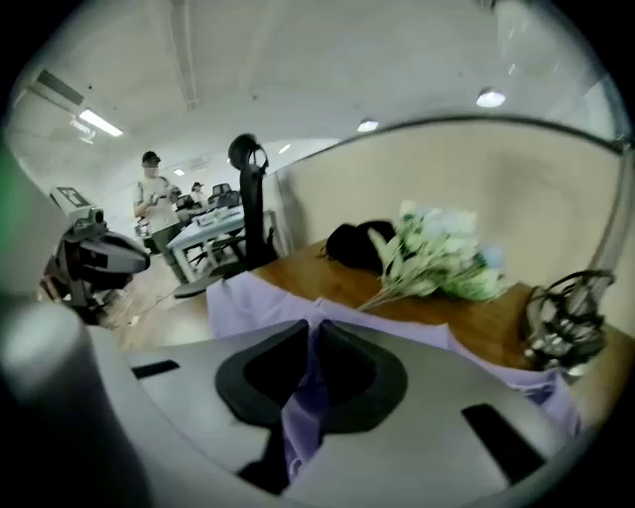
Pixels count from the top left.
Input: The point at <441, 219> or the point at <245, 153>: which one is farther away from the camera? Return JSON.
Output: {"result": "point at <245, 153>"}
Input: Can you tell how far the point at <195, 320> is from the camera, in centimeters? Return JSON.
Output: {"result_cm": 21.2}
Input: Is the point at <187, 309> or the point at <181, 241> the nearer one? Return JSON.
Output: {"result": "point at <187, 309>"}
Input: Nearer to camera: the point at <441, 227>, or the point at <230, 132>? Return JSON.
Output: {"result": "point at <441, 227>"}
